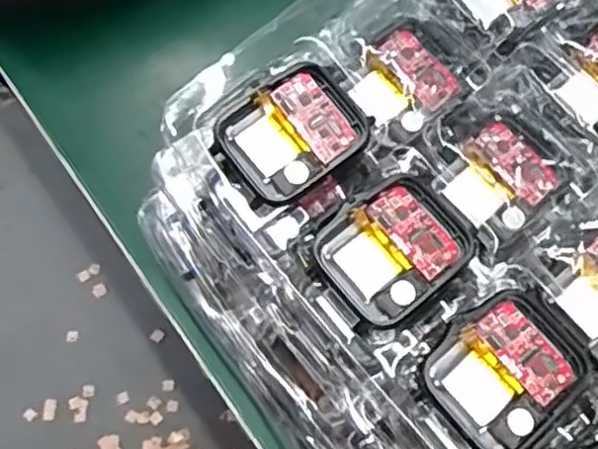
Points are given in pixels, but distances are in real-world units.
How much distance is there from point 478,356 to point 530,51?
10.7 cm

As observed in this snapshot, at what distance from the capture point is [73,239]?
1043mm

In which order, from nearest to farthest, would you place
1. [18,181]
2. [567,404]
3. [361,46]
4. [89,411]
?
[567,404]
[361,46]
[89,411]
[18,181]

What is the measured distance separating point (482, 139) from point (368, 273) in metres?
0.062

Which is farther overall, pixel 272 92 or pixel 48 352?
pixel 48 352

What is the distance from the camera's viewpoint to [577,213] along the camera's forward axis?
21.9 centimetres

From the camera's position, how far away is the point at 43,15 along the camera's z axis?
330 millimetres

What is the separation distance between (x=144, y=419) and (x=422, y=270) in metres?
0.838

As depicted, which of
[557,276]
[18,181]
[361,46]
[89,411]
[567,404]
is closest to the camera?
[567,404]

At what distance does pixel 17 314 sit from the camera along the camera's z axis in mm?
1014

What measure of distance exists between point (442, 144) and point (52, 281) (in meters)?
0.903

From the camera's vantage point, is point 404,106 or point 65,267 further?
point 65,267

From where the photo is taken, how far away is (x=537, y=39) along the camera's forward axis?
0.776ft

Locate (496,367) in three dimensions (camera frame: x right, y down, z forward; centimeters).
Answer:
(5.9, 4.2, 20.3)

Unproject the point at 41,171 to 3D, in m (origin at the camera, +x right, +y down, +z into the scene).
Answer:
(-0.395, -0.081, 1.085)

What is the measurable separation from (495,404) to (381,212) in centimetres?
6.7

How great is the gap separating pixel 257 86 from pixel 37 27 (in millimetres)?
160

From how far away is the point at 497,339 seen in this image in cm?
20.4

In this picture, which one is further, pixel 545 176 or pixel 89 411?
pixel 89 411

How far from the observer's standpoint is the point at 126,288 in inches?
40.42

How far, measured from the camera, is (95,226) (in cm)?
104.2

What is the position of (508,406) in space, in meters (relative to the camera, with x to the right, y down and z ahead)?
(0.061, 0.053, 0.197)

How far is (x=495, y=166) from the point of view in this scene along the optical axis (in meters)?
0.229
